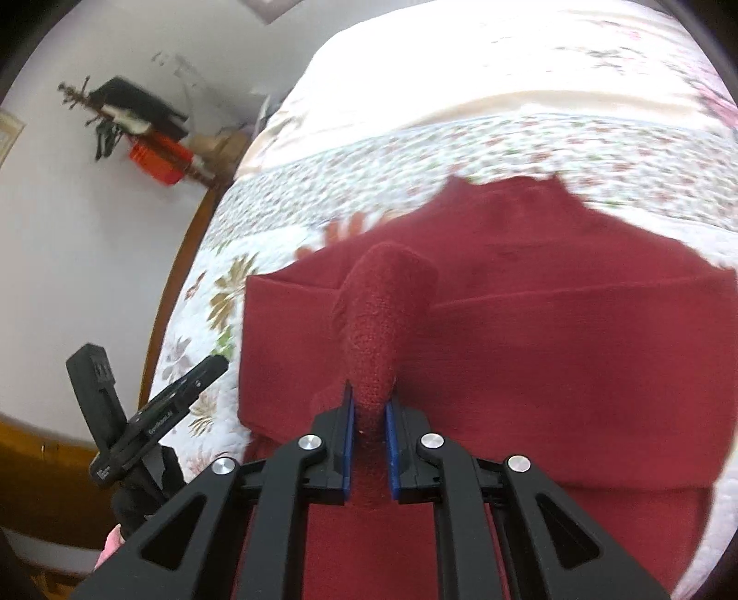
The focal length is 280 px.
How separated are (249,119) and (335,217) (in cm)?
233.4

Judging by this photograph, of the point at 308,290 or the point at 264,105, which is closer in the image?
the point at 308,290

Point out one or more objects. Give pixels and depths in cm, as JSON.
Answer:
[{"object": "red sweater", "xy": [553, 350], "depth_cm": 17.2}]

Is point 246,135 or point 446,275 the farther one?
point 246,135

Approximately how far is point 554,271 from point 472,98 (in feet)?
1.008

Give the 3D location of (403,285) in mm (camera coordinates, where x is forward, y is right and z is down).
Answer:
(128, 16, -13)

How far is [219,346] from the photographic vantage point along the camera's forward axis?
0.380 m

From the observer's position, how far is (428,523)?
0.171 m

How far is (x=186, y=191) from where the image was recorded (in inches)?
64.37

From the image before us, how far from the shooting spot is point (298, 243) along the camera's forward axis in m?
0.366

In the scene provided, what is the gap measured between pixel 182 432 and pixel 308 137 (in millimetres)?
616

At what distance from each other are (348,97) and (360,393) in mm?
642

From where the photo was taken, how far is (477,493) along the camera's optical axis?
0.176 ft

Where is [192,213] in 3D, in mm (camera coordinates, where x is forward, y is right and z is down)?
(1743, -1335, -758)

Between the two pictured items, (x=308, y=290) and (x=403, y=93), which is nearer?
(x=308, y=290)

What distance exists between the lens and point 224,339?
378 mm

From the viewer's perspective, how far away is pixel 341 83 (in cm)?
53.9

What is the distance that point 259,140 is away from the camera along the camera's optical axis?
0.648 metres
